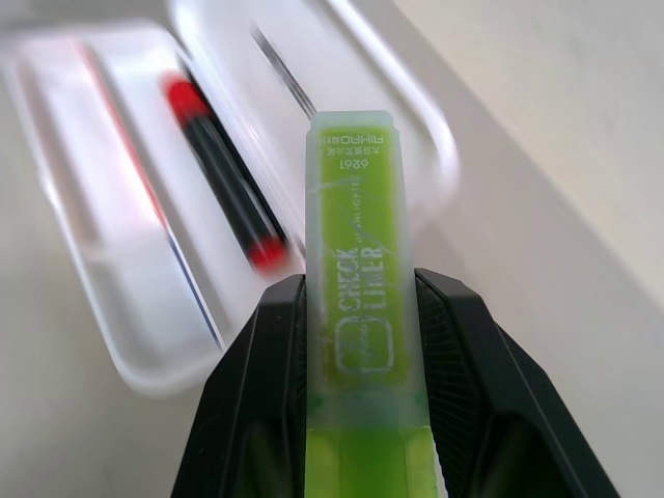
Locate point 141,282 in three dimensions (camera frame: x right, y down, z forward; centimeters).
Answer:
(-8.2, 1.5, 18.2)

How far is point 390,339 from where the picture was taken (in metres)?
0.081

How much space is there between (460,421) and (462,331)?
0.014 meters

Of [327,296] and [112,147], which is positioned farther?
[112,147]

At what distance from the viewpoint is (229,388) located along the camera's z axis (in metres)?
0.061

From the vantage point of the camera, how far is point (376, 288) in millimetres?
85

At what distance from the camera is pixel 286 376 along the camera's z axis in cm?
6.1

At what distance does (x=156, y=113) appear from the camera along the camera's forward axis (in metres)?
0.226

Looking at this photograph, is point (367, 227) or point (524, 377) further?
point (367, 227)

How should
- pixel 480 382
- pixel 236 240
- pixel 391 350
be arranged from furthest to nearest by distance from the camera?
pixel 236 240 → pixel 391 350 → pixel 480 382

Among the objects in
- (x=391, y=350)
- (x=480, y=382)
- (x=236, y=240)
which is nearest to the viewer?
(x=480, y=382)

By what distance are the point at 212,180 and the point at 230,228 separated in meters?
0.026

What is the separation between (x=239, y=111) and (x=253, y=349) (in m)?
0.179

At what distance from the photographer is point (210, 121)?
21.3 cm

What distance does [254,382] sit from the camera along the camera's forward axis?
61 millimetres

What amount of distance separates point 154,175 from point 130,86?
6.1 centimetres

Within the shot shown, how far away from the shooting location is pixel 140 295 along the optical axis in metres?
0.179

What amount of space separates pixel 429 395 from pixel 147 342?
0.134 metres

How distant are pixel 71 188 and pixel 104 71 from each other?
7.8cm

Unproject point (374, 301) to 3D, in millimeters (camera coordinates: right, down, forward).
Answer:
(10, 11, 84)

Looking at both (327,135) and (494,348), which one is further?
(327,135)

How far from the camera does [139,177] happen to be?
0.679 ft

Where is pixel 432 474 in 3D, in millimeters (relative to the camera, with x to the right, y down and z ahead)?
(20, 42, 75)
